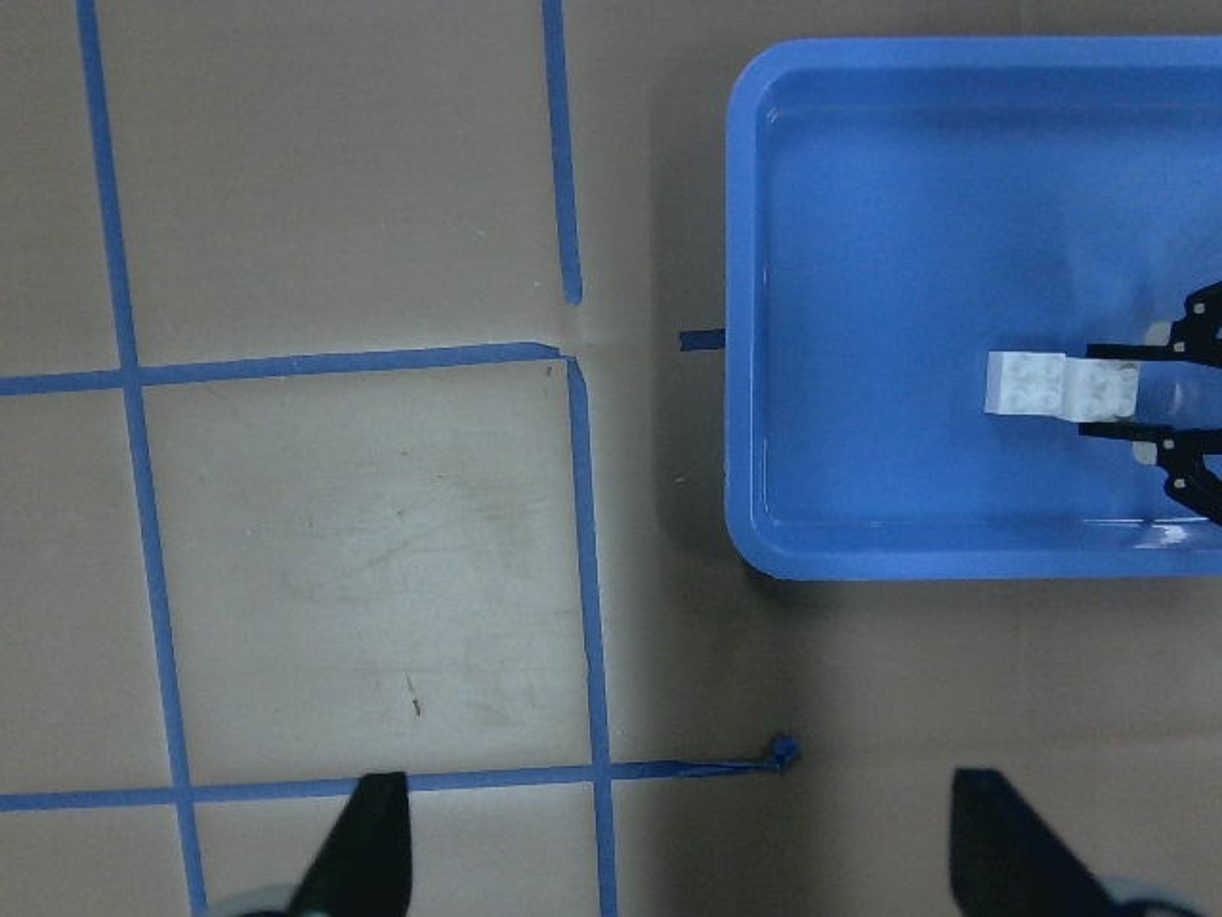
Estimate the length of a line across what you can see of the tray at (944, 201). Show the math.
Actual span ≈ 26.2 cm
Opposite edges: (973, 41), (973, 577)
Span in pixels = 577 - 41 = 536 px
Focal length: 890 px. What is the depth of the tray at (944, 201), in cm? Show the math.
Depth = focal length · actual span / span in pixels = 890 · 26.2 / 536 = 43.5 cm
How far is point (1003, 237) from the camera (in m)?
0.462
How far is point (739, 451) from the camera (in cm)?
44.5
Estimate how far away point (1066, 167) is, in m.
0.457
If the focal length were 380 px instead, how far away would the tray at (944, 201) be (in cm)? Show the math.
Depth = focal length · actual span / span in pixels = 380 · 26.2 / 536 = 18.6 cm
